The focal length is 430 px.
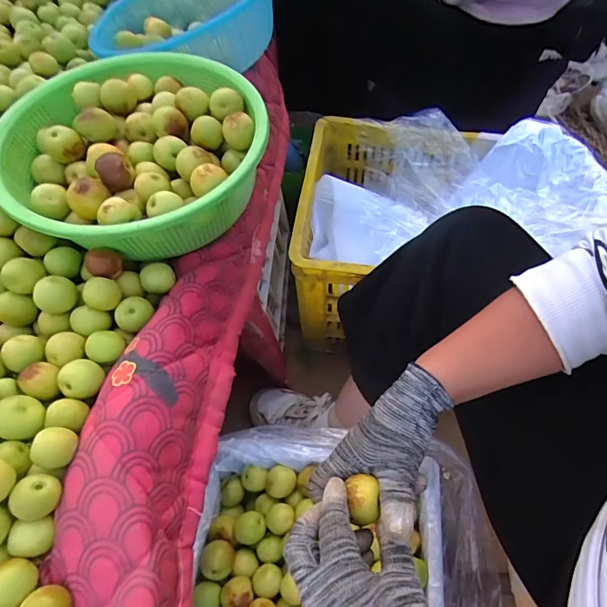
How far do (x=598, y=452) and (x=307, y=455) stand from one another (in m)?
0.324

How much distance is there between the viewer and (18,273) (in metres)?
0.443

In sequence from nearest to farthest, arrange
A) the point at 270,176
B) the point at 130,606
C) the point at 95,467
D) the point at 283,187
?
the point at 130,606 < the point at 95,467 < the point at 270,176 < the point at 283,187

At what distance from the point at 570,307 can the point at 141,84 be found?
1.725 feet

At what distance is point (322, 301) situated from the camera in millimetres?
743

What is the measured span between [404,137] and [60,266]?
60.6cm

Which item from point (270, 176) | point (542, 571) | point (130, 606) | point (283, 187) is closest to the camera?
point (130, 606)

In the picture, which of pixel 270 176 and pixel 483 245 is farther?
pixel 270 176

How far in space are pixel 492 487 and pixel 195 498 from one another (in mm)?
306

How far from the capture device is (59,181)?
1.669 feet

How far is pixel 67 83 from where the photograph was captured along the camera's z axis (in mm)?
547

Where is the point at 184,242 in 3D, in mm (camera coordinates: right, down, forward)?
(-120, -62, 472)

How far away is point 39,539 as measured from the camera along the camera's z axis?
34.9cm

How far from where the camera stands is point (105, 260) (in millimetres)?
443

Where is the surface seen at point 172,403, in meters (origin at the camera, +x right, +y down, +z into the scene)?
(-0.109, 0.086, 0.386)

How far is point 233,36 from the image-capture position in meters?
0.634

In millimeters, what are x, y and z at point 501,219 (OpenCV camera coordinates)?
(227, -96, 471)

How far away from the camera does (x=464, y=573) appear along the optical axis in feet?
1.700

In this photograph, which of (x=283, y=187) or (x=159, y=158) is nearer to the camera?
(x=159, y=158)

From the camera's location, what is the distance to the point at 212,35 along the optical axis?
61.6cm

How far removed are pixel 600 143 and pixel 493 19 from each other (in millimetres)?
626

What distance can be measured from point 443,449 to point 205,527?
294mm

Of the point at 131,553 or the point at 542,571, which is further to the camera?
the point at 542,571
